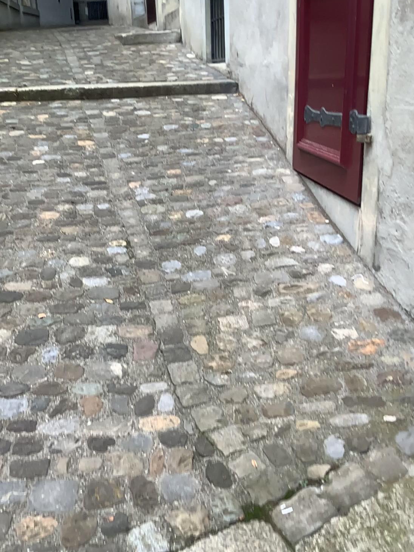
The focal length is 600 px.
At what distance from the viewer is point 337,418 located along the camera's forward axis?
1.68m

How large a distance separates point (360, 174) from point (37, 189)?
1.61m

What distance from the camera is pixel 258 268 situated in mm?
2376

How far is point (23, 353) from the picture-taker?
1.93 m

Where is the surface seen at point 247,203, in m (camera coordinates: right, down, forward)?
(0.19, -0.35, 2.91)

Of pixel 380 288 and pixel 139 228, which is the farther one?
pixel 139 228

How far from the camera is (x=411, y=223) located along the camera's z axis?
2007mm

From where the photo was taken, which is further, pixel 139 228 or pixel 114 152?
pixel 114 152

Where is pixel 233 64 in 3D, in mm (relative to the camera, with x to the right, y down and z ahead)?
(205, -1663, 4789)

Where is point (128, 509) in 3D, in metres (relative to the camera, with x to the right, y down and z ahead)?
(-0.19, 0.56, 1.43)

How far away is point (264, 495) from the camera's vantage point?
1475 millimetres

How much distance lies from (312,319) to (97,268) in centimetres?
88

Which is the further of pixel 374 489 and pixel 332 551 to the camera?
pixel 374 489

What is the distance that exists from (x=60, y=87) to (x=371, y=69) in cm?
318

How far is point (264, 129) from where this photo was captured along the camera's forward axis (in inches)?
153

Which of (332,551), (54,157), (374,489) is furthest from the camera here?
(54,157)

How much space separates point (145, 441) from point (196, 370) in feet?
1.08

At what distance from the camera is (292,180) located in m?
3.15

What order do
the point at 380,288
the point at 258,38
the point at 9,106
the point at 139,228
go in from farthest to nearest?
the point at 9,106
the point at 258,38
the point at 139,228
the point at 380,288

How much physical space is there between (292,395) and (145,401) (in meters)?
0.43

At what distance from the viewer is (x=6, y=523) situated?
1362mm

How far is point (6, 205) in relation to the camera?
2.87 meters

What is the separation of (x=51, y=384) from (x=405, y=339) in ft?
3.69
